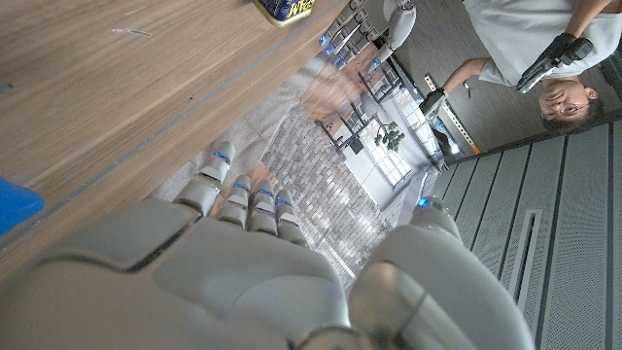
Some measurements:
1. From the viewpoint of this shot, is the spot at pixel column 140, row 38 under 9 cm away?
no
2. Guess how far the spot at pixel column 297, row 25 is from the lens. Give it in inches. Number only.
19.5
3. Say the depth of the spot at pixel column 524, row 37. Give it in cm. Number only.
104.2
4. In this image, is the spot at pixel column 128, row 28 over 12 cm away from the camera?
yes
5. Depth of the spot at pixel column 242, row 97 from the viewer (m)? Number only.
0.566
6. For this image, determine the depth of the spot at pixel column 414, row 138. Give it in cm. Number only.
113.5
